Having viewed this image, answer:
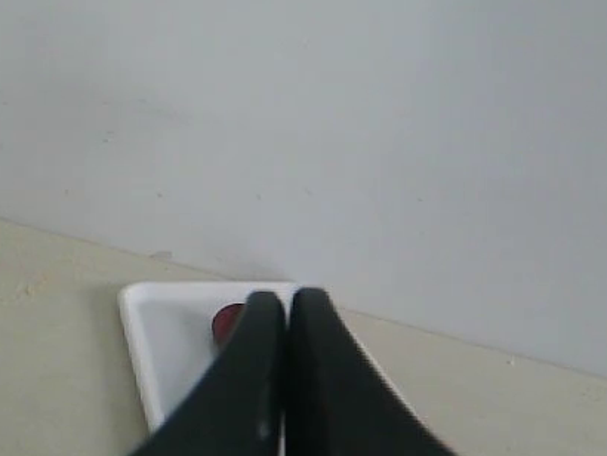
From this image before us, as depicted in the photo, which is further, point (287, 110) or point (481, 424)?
point (287, 110)

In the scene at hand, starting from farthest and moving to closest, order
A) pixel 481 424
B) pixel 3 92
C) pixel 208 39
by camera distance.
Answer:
pixel 3 92, pixel 208 39, pixel 481 424

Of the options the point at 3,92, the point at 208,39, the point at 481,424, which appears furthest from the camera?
the point at 3,92

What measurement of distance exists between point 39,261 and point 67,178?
9.1 centimetres

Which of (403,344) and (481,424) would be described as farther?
(403,344)

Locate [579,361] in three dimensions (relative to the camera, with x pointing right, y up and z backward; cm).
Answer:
(25.5, -12.2, -70.0)

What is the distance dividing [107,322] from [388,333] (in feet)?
0.836

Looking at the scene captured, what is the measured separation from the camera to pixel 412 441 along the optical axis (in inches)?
3.14

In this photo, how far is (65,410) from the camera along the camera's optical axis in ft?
1.644

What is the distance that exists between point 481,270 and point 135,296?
0.314m

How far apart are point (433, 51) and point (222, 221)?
0.259 m

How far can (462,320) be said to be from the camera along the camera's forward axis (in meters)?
0.707

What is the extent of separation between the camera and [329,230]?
27.49 inches

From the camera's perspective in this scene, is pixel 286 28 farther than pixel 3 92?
No

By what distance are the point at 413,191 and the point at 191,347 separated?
239 millimetres

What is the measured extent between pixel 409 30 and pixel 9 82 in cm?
38.9

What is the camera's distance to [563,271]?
0.670 metres

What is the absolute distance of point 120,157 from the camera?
2.326 ft

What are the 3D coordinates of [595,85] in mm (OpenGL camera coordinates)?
(242, 119, -602)

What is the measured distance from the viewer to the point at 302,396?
0.327 feet

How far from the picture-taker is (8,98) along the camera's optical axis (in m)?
0.708

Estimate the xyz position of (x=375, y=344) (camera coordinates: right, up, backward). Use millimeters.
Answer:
(64, -103, -672)

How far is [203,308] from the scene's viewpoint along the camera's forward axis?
0.663 metres
